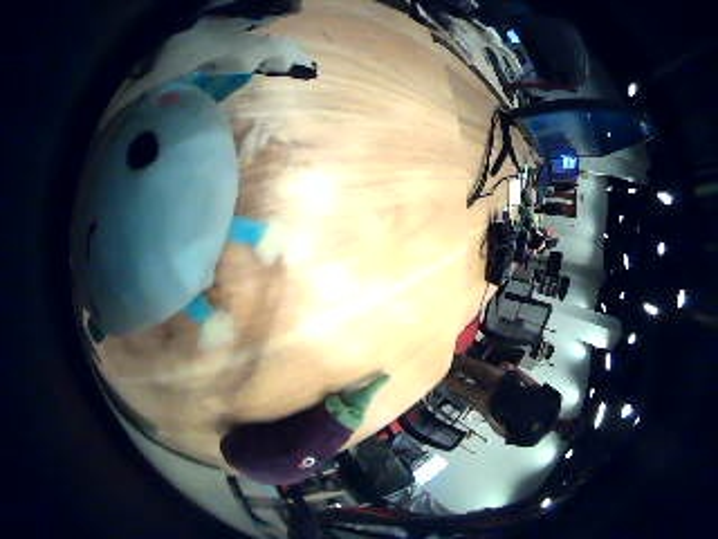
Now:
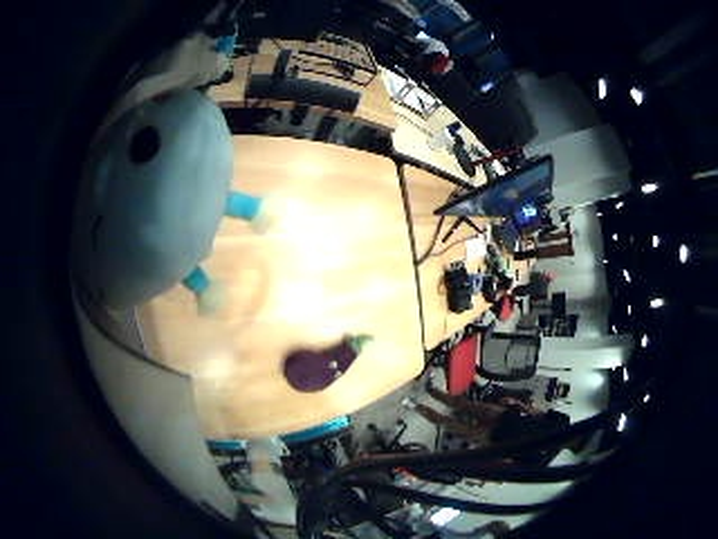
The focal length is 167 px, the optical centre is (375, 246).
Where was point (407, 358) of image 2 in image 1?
[434, 371]
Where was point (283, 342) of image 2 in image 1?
[209, 411]
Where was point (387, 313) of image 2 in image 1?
[415, 324]
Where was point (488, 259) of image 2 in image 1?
[522, 209]
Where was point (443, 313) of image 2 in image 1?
[480, 284]
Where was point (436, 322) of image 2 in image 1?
[471, 299]
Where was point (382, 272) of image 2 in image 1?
[413, 236]
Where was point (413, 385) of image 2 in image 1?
hidden
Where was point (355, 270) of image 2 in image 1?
[335, 239]
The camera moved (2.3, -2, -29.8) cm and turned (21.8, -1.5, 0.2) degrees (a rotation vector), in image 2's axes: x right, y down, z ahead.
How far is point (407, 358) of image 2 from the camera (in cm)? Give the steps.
In image 1: (434, 371)
Lens distortion: too large to triangulate
Depth ≈ 45.5 cm
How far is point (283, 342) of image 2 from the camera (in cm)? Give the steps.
In image 1: (209, 411)
Lens distortion: too large to triangulate
Depth ≈ 29.5 cm
